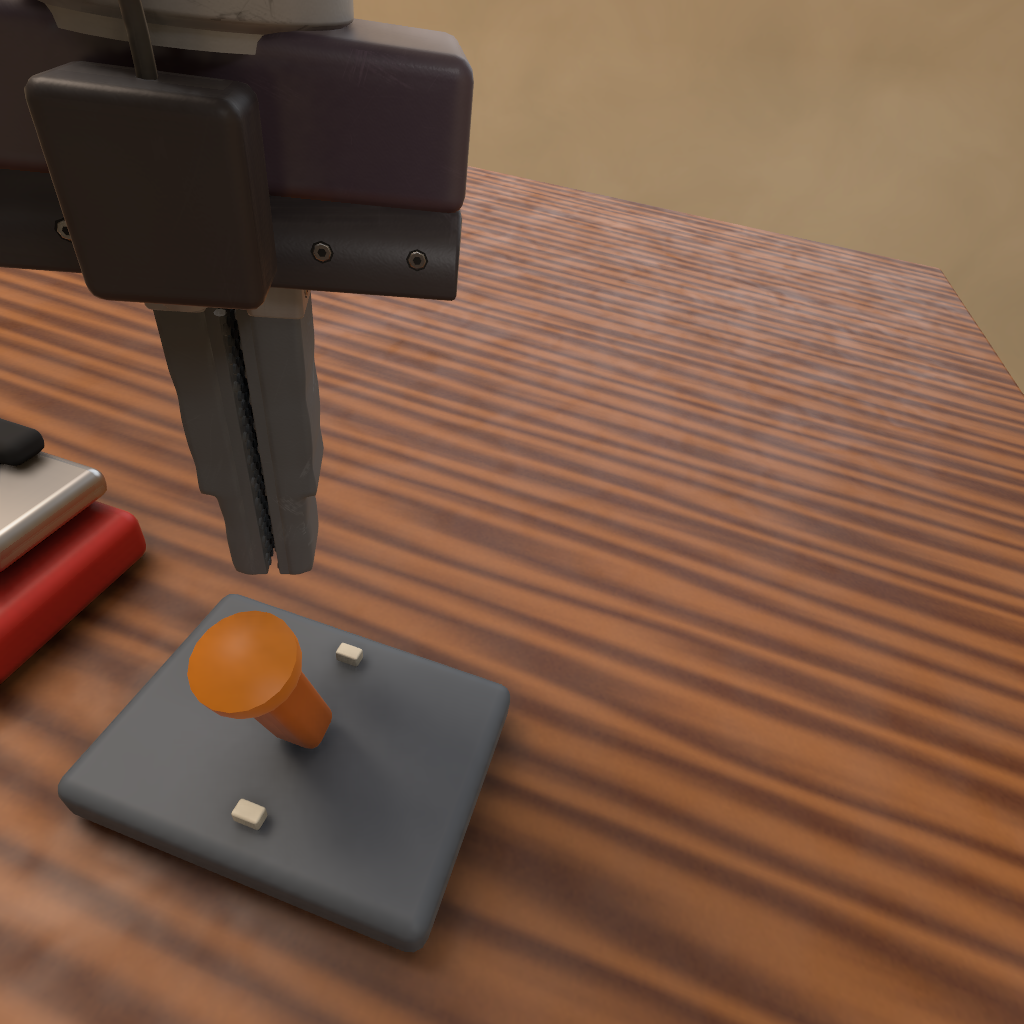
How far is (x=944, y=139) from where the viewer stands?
1728mm

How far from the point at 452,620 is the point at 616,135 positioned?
2.081 metres

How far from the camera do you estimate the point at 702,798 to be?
0.262m

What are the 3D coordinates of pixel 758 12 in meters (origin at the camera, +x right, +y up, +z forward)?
(0.664, 1.345, 1.681)

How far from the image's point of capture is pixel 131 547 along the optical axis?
0.306 metres

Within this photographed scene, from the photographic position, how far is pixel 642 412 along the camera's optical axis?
489 mm

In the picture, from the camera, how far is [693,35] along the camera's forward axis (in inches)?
68.90

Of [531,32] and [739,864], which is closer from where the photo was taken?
[739,864]

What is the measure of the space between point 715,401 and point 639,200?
180.7 cm

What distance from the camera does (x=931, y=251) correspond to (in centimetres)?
189.5

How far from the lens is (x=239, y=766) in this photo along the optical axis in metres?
0.227

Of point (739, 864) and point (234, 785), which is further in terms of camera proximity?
point (739, 864)

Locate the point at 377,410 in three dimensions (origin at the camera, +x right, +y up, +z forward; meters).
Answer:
(-0.096, 0.073, 0.446)

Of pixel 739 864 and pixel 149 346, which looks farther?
pixel 149 346

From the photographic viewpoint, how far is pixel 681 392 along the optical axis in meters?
0.521

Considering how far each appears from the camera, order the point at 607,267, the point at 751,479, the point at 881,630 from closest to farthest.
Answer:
the point at 881,630 < the point at 751,479 < the point at 607,267

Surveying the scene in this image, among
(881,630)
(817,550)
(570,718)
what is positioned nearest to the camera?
(570,718)

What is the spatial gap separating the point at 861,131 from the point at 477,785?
2.182 m

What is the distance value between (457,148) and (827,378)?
0.542 meters

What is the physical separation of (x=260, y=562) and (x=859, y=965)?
25.6 cm

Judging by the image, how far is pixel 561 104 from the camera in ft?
6.384

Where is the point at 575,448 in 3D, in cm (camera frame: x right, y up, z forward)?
(4.5, 4.5, 44.1)

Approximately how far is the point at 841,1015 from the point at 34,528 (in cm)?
36.1
